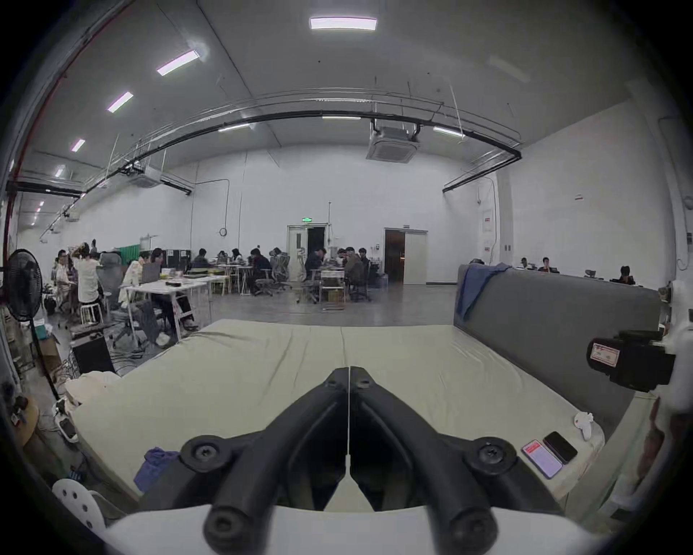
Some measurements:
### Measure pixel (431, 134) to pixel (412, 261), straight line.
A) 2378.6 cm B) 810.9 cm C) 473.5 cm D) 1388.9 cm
C

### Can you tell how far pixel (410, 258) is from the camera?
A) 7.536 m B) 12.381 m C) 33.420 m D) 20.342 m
A

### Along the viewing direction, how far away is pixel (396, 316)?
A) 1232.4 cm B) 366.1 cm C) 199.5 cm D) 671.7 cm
B

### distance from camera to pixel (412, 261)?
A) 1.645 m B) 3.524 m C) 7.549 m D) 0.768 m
C

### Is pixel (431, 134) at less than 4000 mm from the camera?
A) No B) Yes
A

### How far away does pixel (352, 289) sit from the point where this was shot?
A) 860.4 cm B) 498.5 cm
B

